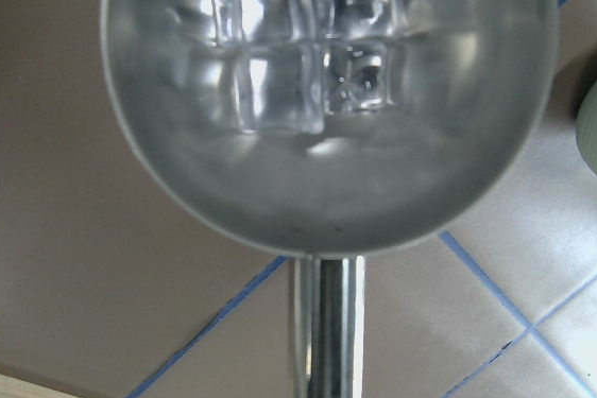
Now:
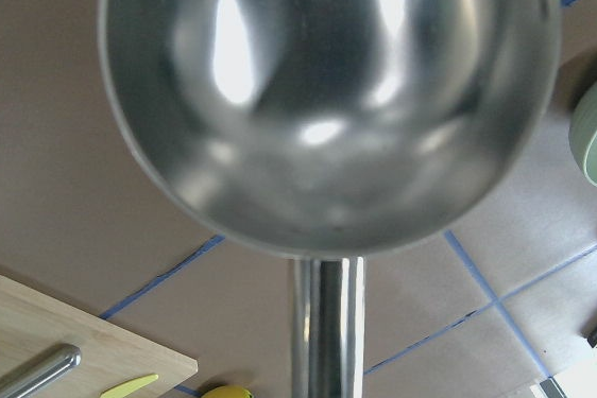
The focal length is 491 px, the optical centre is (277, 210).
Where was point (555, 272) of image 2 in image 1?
[585, 288]
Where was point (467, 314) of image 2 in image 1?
[503, 346]
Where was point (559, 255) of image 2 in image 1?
[586, 269]
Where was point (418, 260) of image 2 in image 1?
[444, 295]
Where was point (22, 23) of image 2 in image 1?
[8, 103]
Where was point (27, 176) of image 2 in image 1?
[26, 263]
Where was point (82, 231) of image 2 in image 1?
[89, 315]
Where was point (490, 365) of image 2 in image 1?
out of view
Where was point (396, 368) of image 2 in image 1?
out of view
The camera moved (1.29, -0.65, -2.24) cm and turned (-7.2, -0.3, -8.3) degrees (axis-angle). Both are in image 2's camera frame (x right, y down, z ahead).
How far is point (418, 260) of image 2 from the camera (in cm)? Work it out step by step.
Match in image 1: (444, 295)
Lens distortion: small
Corrected for the turn = (444, 295) rotated by (7.2, 0.3, 8.3) degrees = (435, 256)
Disparity in x = 435 - 418 = 17 px
Pixels from centre = 435 - 277 = 158 px
Depth = (focal length * move right - pixels from centre * move ahead) / disparity = (491 * 1.29 - 158 * (-2.24)) / 17 = (633.39 - (-353.92)) / 17 = 987.31 / 17 = 58.1 cm
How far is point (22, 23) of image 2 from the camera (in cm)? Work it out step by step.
Match in image 1: (8, 103)
Lens distortion: small
Corrected for the turn = (8, 103) rotated by (7.2, 0.3, 8.3) degrees = (24, -3)
Disparity in y = -3 - 23 = -26 px
Pixels from centre = -3 - 210 = -213 px
Depth = (focal length * move down - pixels from centre * move ahead) / disparity = (491 * (-0.65) - (-213) * (-2.24)) / (-26) = (-319.15 - 477.12) / (-26) = -796.27 / (-26) = 30.6 cm
